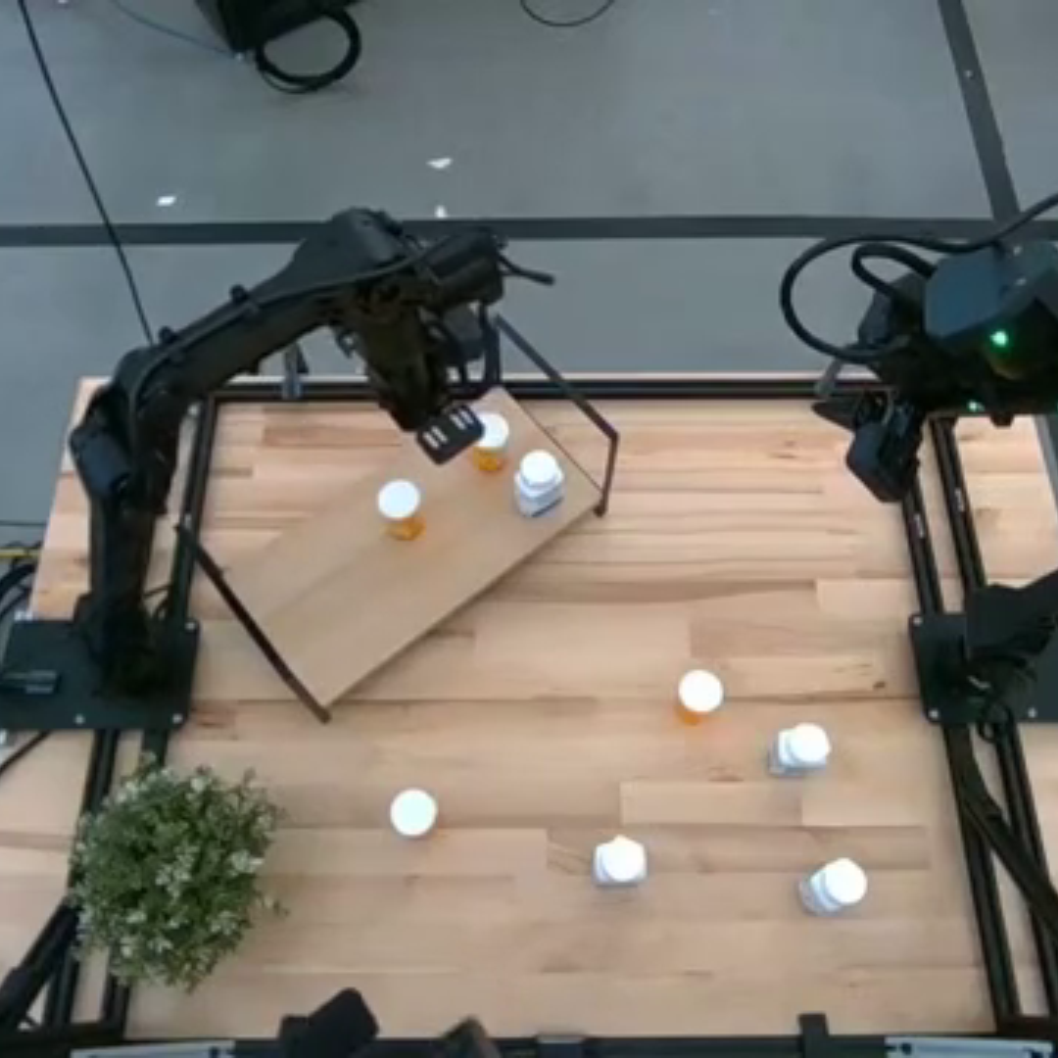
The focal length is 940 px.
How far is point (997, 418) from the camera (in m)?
0.615
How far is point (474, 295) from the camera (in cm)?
79.6
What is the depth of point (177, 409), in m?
0.700
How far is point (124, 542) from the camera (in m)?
0.796
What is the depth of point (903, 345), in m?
0.581
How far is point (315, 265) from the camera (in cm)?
70.3
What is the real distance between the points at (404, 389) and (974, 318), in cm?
49.0
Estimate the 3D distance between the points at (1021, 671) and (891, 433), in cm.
43.1
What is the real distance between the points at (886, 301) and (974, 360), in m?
0.067
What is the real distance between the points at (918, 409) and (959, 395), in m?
0.037
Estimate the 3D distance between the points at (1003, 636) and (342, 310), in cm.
66.9
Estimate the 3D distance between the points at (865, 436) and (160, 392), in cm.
49.7
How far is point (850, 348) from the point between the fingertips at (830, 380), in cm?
2.8
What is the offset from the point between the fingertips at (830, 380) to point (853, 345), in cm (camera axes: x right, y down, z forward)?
1.4, -2.5, -1.2
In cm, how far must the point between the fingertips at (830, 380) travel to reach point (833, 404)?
4.2
